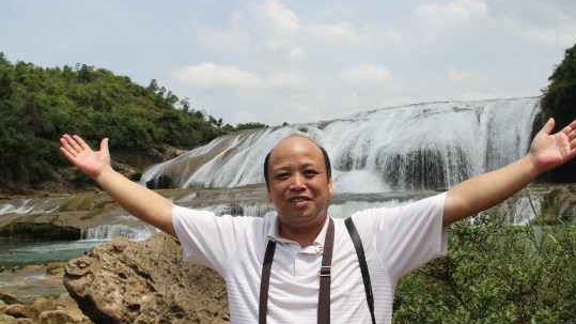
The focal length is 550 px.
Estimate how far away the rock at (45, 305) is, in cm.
793.0
